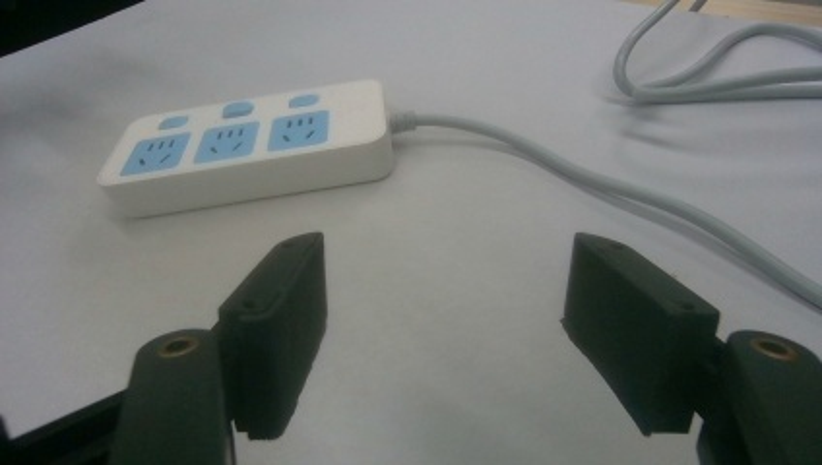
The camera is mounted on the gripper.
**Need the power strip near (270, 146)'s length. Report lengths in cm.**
16.6

